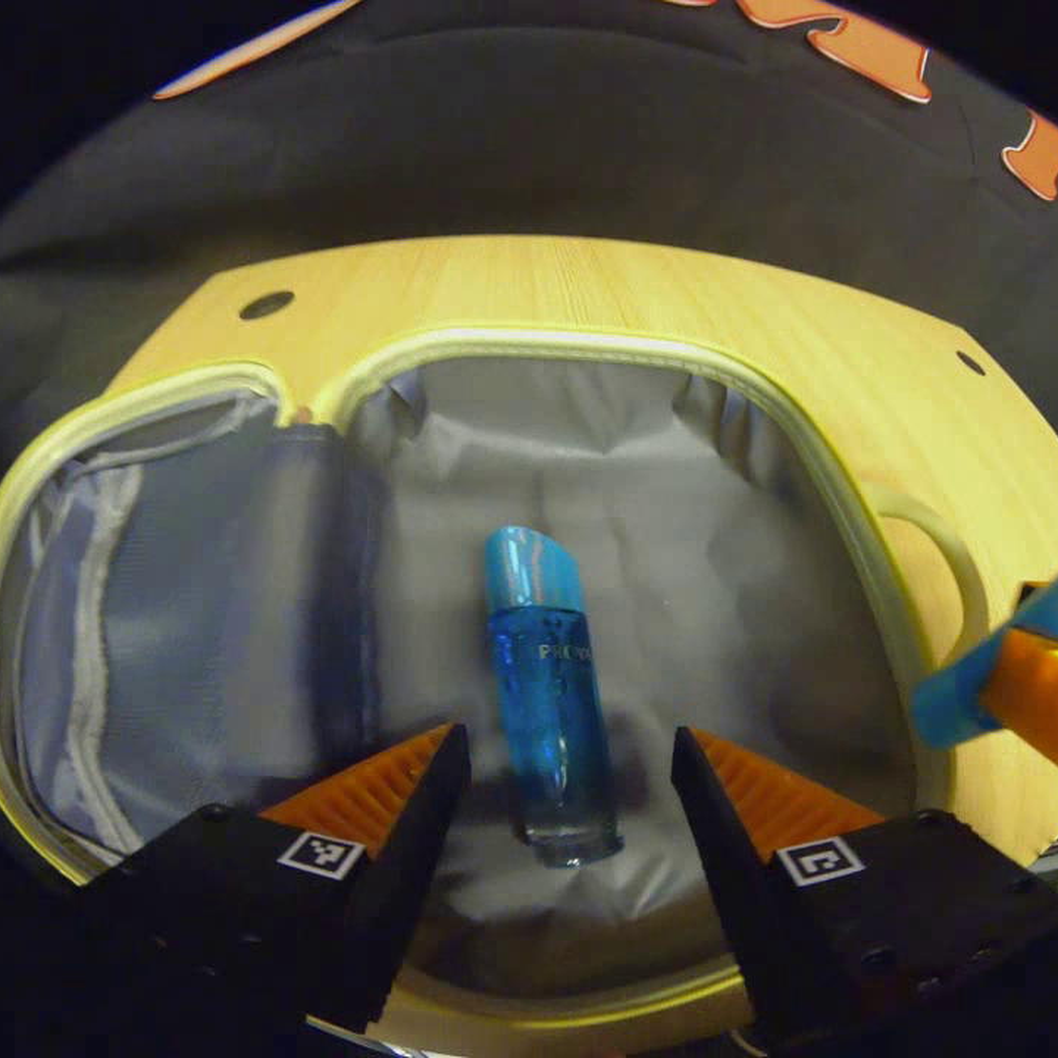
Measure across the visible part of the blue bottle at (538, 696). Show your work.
Actual span ~ 3.5 cm
Edge pixels: (500, 703), (595, 687)
Span in the image = sqrt((595 - 500)**2 + (703 - 687)**2) = 96 px
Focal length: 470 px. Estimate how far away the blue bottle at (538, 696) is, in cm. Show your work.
Distance = focal length * actual span / span in the image = 470 * 3.5 / 96 = 17.1 cm
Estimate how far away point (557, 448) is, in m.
0.240
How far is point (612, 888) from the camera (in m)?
0.138
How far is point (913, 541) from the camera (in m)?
0.260
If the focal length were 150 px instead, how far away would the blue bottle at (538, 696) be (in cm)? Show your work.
Distance = focal length * actual span / span in the image = 150 * 3.5 / 96 = 5.5 cm
